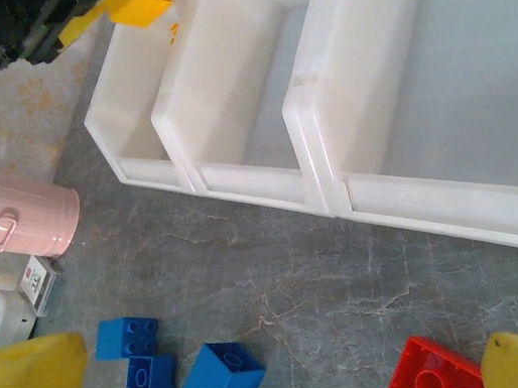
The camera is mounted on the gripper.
**Question:** If the photo were rotated 180 degrees, which side of the blue lego located at (225, 378) would the red lego located at (435, 386) be on, right or left?
**Answer:** left

**Question:** Panning a tight window horizontally from the red lego located at (435, 386) toward the blue lego located at (225, 378): is that a pan to the right or left?
**Answer:** left

